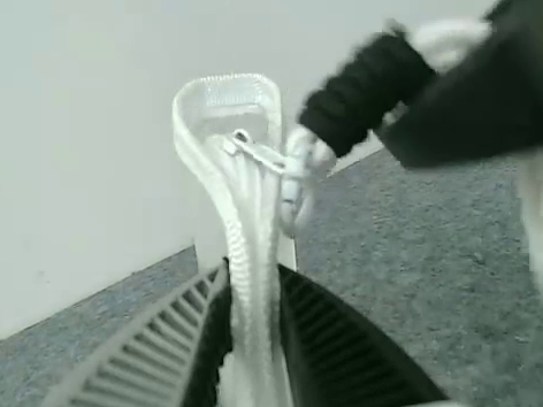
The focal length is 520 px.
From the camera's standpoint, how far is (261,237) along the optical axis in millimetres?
129

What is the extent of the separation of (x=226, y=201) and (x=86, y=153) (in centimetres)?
43.3

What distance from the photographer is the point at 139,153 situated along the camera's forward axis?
0.550 m

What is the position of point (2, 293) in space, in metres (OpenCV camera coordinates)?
(-0.271, 0.091, 0.540)

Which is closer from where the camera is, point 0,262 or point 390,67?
point 390,67

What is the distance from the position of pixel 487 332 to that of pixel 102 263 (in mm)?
402

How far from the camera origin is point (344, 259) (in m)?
0.436

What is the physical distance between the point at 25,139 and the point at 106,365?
45.9 cm

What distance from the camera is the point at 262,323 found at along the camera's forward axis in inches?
4.98

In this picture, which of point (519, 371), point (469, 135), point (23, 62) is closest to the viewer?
point (469, 135)

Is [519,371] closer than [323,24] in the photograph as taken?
Yes

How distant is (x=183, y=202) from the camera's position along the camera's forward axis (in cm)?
59.0

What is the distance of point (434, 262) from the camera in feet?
1.262

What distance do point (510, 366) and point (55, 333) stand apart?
396 mm

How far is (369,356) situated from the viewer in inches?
3.63

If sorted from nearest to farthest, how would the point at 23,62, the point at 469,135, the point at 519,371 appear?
the point at 469,135
the point at 519,371
the point at 23,62

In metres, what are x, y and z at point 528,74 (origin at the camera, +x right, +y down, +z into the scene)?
(0.047, -0.024, 0.092)

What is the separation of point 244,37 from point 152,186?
189mm

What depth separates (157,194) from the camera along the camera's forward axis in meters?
0.577

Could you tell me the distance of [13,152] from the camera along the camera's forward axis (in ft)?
1.624

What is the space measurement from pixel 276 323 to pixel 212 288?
0.019 meters

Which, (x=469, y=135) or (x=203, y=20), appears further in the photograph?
(x=203, y=20)

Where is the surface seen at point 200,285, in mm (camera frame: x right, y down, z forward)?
(-17, 19, 123)
